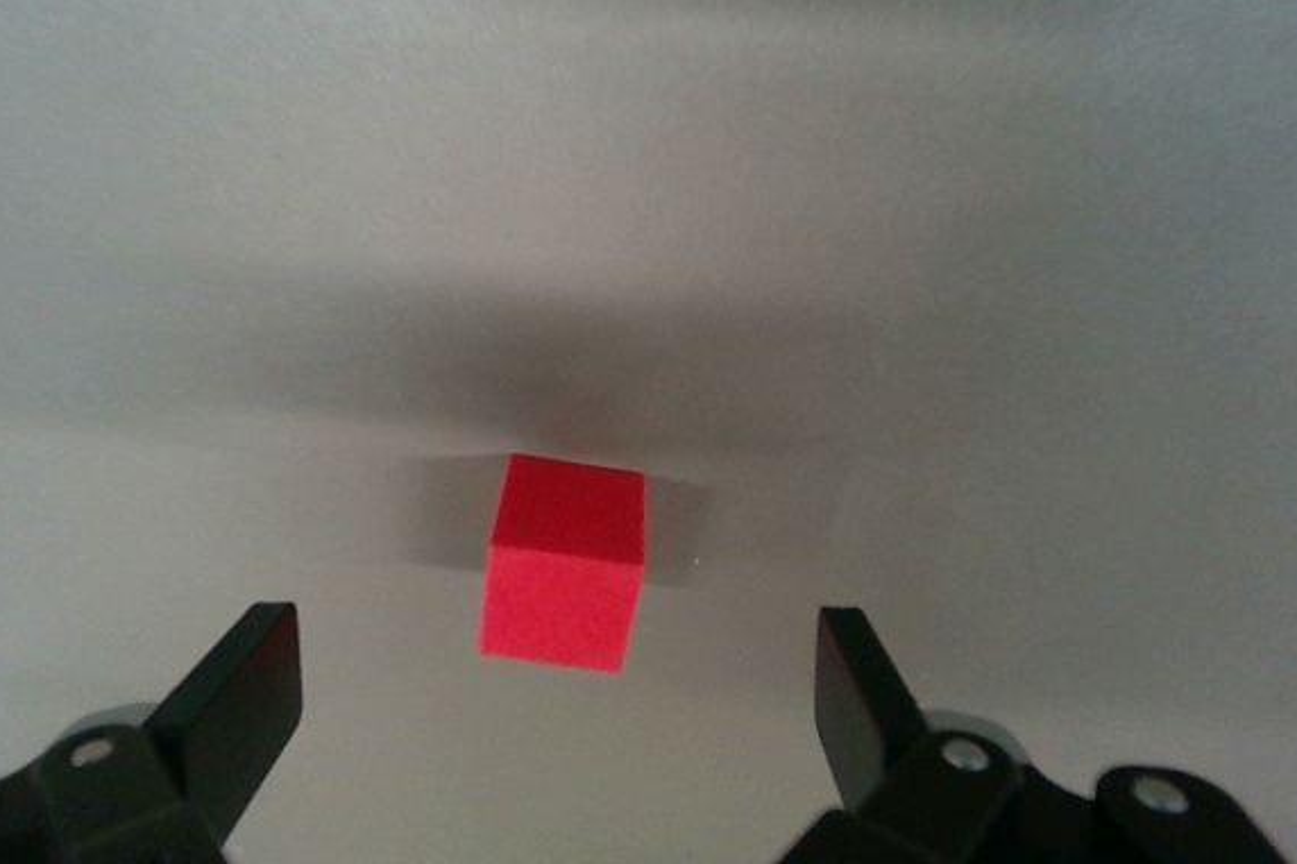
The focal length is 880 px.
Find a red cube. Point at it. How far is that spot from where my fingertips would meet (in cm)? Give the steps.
Where the fingertips would meet: at (559, 661), depth ~ 16.4 cm
Red cube: at (565, 563), depth ~ 19.3 cm
Forward = object depth - fingertip depth = 19.3 - 16.4 = 2.9 cm
Right of the fingertips ~ 0.0 cm
Down from the fingertips ~ -1.1 cm
Total distance = sqrt(forward**2 + right**2 + down**2) = sqrt(2.9**2 + 0.0**2 + (-1.1)**2) = 3.1 cm
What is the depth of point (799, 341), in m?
0.202
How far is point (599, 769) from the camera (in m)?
0.270
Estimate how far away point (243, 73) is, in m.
0.180
